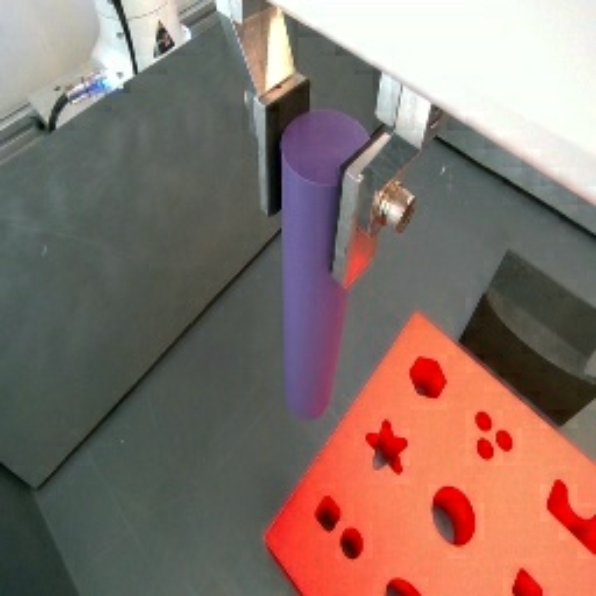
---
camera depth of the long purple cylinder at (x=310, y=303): 16 cm
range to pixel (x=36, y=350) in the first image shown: 35 cm
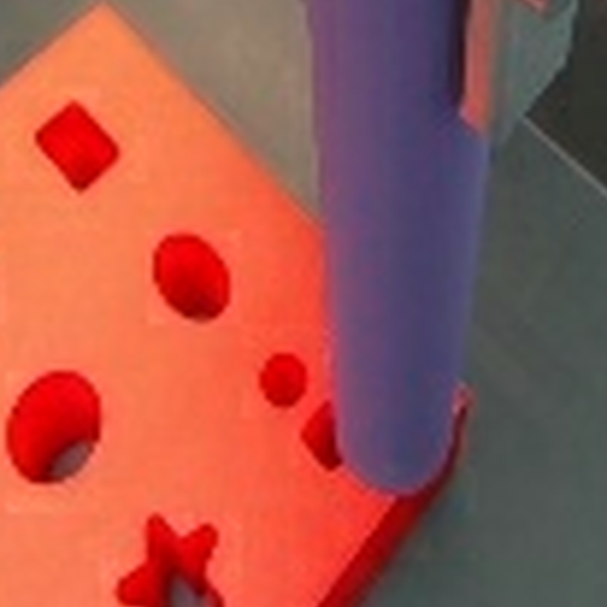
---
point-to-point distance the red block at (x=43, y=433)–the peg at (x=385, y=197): 26 cm
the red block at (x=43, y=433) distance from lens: 37 cm
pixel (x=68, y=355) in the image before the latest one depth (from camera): 36 cm
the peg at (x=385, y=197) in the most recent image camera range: 15 cm
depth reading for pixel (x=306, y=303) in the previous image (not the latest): 17 cm
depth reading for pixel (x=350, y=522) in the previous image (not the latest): 30 cm
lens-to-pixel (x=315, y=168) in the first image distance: 13 cm
